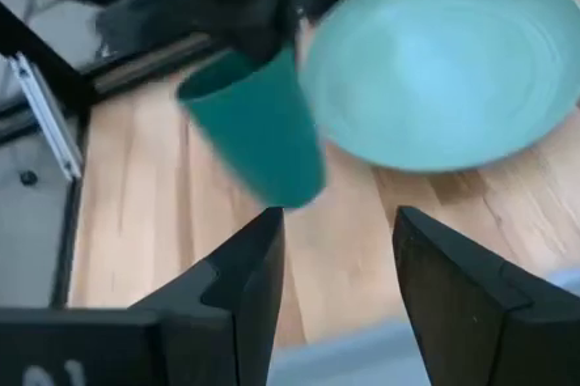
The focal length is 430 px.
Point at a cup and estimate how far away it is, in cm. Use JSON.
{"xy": [244, 100], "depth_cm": 23.3}
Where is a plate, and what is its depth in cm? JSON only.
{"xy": [449, 63], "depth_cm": 40.5}
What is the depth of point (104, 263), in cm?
42.2
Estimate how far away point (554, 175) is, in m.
0.320
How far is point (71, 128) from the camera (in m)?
0.558
